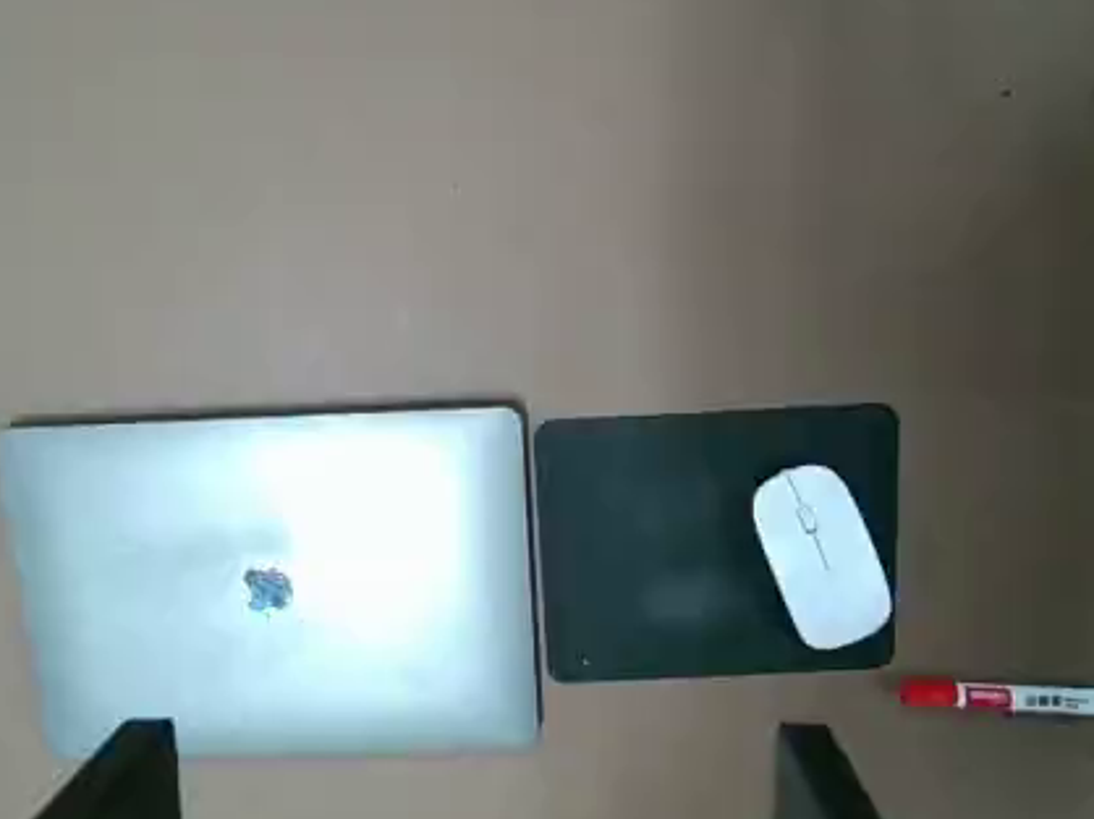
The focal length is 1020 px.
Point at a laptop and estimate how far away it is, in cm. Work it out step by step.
Location: (281, 582)
Opposite edges: (24, 597), (529, 575)
Apparent span = sqrt((529 - 24)**2 + (597 - 575)**2) = 505 px
True span ~ 30.3 cm
Distance from the camera = focal length * true span / apparent span = 1020 * 30.3 / 505 = 61.2 cm
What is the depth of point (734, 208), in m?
0.559
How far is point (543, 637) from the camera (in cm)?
61.1
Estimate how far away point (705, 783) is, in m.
0.631
